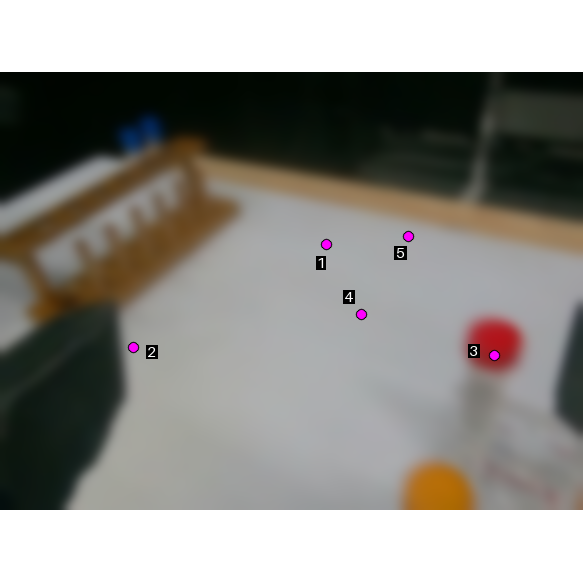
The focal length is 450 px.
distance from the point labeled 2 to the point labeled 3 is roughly 11.3 inches
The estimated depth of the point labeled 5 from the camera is 18.0 inches.
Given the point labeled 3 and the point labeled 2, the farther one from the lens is the point labeled 2.
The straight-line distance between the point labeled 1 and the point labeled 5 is 3.3 inches.
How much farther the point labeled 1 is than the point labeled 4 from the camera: 3.4 inches.
